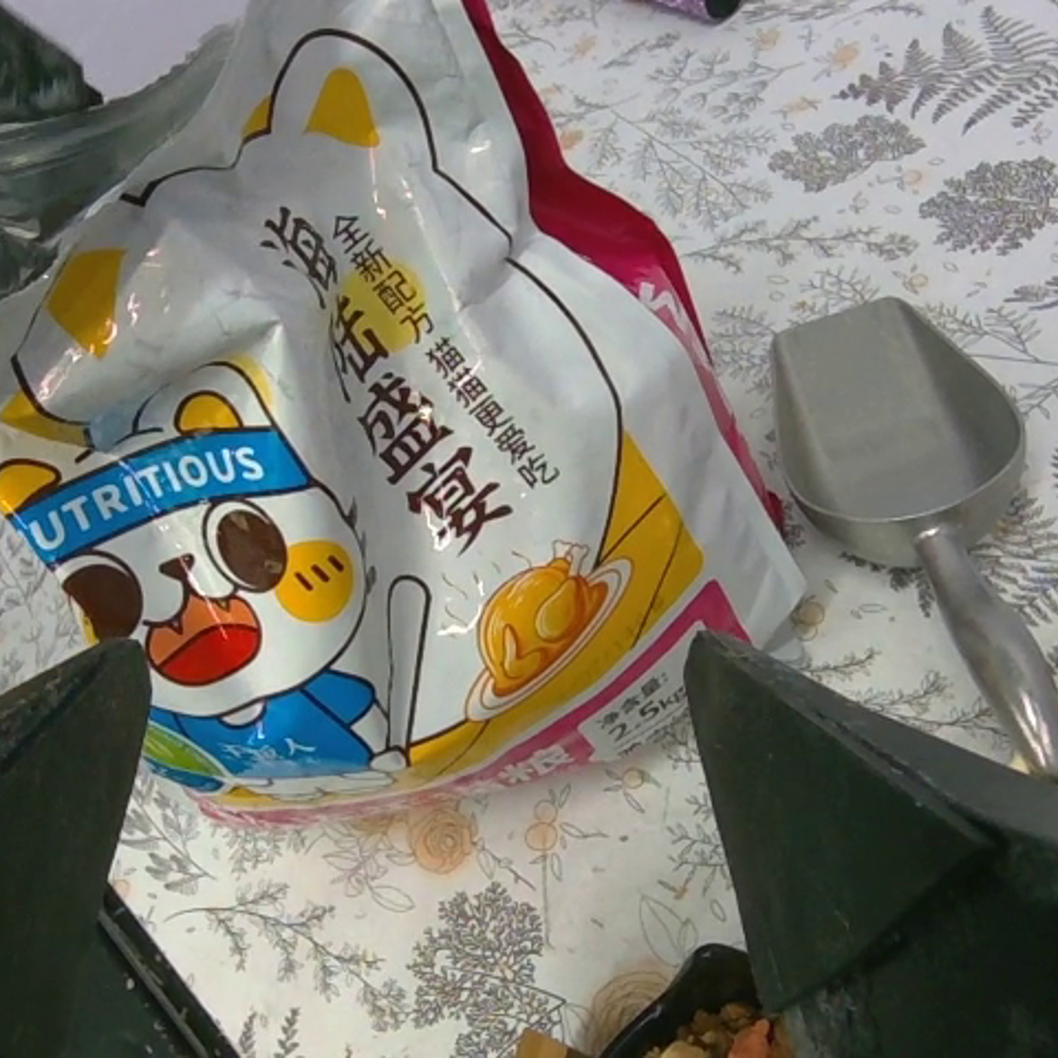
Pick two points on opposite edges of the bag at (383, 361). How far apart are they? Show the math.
True span: about 19.9 cm
Edge pixels: (75, 599), (604, 192)
Span in pixels = sqrt((604 - 75)^2 + (599 - 192)^2) = 667 px
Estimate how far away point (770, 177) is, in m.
0.514
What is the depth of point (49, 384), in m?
0.216
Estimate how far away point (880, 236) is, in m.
0.457
